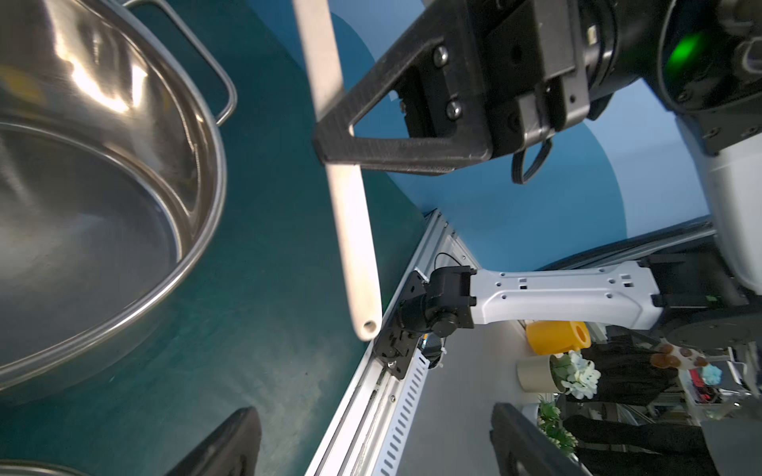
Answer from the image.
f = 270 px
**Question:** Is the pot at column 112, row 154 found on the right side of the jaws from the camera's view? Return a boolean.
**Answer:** false

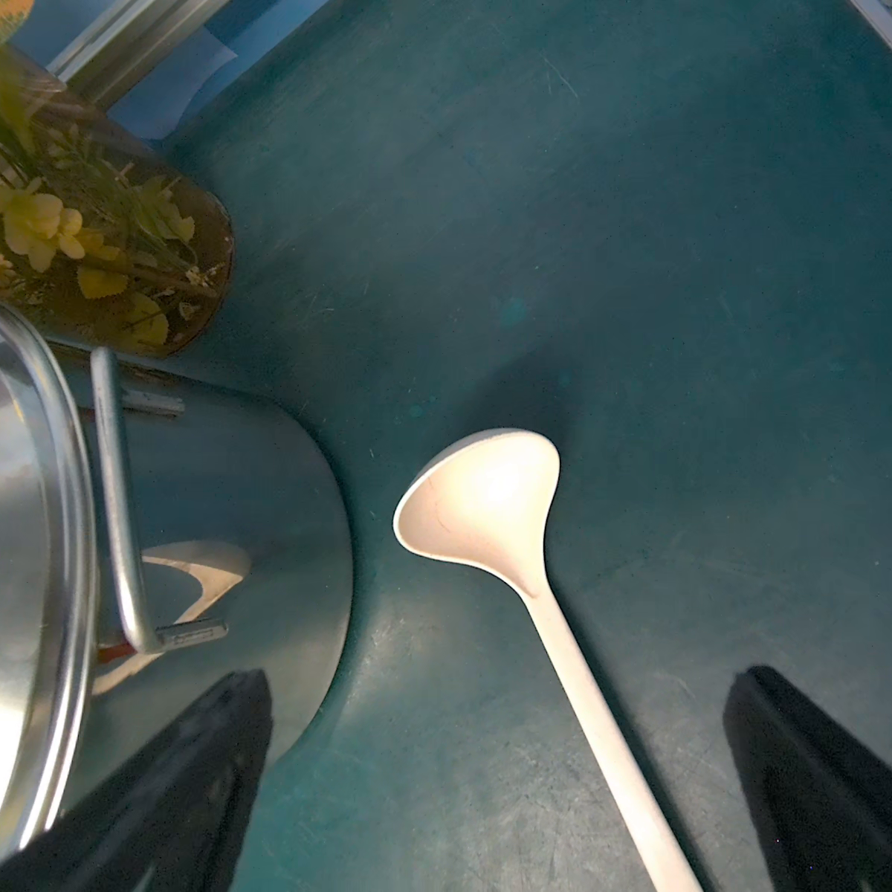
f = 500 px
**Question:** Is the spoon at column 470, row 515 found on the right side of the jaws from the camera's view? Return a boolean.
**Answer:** false

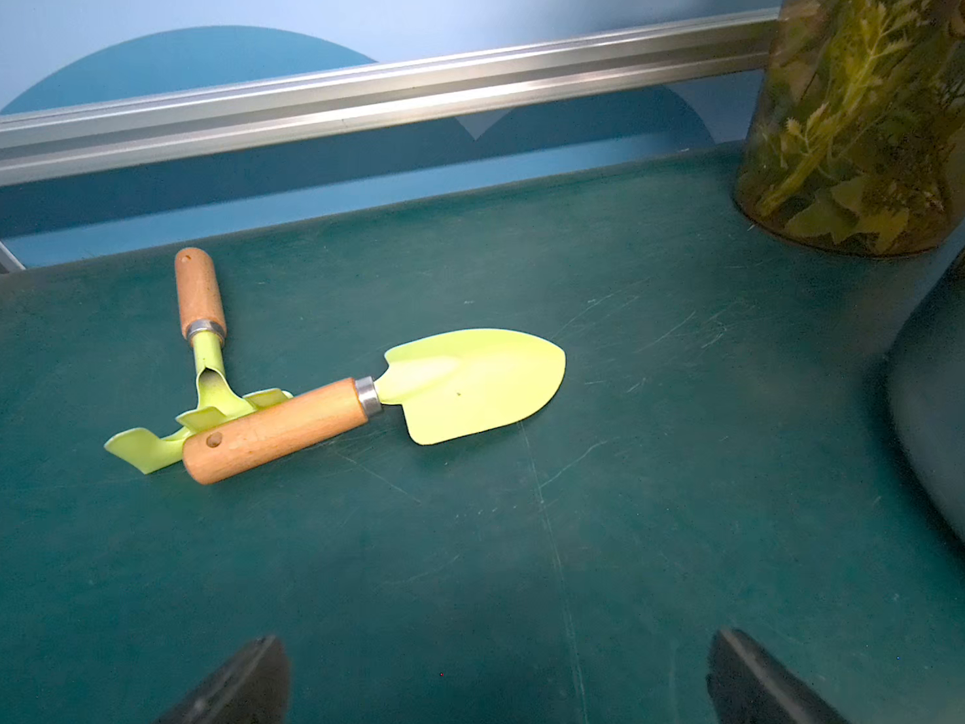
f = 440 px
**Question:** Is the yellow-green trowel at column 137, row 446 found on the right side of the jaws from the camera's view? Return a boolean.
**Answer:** false

